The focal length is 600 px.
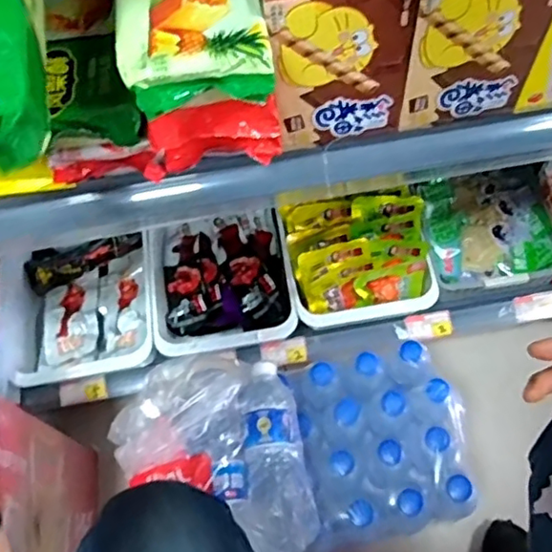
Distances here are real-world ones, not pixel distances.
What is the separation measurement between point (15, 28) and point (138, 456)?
0.493m

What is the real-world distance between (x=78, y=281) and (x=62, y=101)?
58.0 centimetres

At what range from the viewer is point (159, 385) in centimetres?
73.7

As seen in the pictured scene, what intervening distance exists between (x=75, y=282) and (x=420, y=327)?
1.814 ft

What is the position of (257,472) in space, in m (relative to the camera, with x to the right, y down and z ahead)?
(-0.019, 0.228, 0.698)

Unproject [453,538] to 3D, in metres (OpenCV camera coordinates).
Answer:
(0.264, 0.387, 0.875)

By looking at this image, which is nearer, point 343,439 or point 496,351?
point 343,439

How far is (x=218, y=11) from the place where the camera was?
40.5cm

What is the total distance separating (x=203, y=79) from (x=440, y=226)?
1.999ft

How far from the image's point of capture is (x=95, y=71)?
455 mm

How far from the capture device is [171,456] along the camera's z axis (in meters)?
0.673

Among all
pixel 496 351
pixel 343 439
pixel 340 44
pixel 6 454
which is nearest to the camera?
pixel 340 44

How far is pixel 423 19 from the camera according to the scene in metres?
0.412

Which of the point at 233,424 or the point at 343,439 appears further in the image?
the point at 343,439

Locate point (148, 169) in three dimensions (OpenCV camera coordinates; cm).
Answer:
(-10.3, -8.7, 49.6)

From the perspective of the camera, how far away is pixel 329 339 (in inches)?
38.31

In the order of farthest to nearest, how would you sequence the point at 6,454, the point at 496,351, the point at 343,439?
the point at 496,351, the point at 343,439, the point at 6,454

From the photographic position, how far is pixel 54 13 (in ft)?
1.603

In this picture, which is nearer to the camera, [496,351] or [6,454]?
[6,454]

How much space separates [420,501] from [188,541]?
33.8 centimetres

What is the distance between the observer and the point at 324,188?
54.0cm

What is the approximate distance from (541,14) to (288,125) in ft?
0.674

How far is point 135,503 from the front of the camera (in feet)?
1.654
